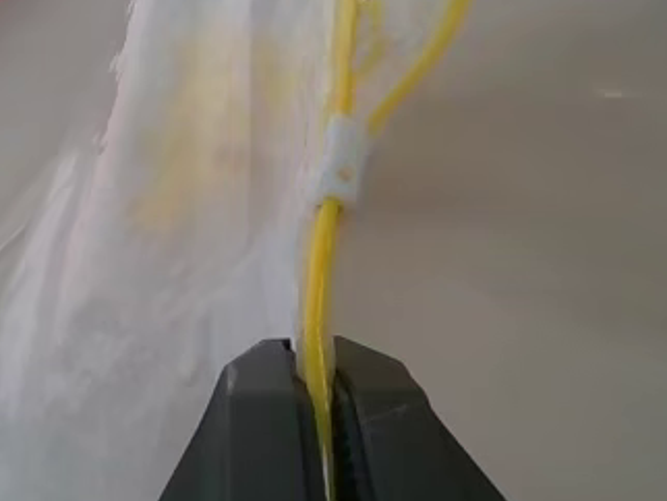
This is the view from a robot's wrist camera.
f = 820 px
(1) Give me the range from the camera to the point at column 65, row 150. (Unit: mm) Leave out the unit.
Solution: 262
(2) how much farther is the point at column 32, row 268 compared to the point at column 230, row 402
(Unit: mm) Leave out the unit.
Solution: 148
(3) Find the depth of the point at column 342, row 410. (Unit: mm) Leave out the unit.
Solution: 78
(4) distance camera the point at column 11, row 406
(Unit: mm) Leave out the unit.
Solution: 186
